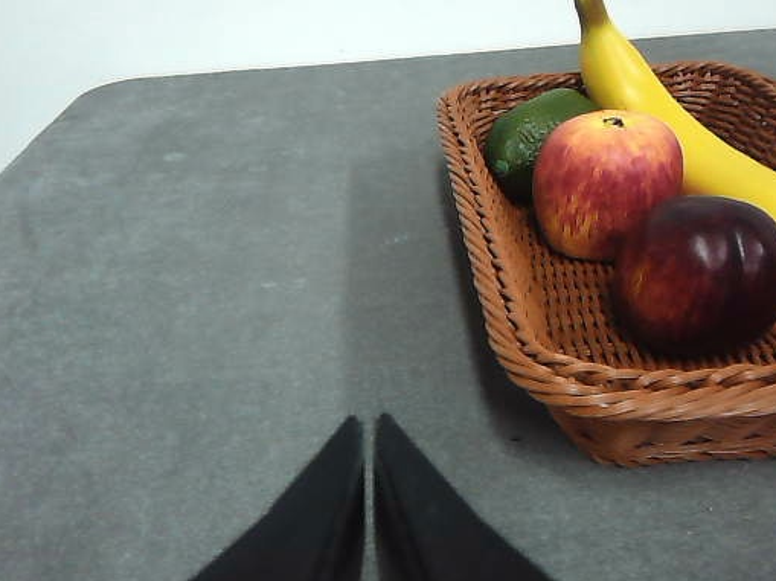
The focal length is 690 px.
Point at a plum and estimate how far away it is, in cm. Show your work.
Pixel: (702, 273)
Endpoints: (699, 195), (699, 354)
Apparent size = 354 − 195 = 159 px
True size ≈ 6.2 cm
Depth = focal length × true size ÷ apparent size = 690 × 6.2 ÷ 159 = 26.9 cm
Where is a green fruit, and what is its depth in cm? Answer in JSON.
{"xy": [529, 134], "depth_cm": 37.9}
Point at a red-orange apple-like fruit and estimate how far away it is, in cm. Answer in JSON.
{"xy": [602, 180], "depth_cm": 31.5}
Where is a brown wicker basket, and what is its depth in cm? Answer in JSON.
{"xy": [587, 391], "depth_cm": 20.7}
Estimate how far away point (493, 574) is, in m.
0.075
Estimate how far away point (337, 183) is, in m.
0.472
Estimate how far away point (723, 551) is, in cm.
22.6
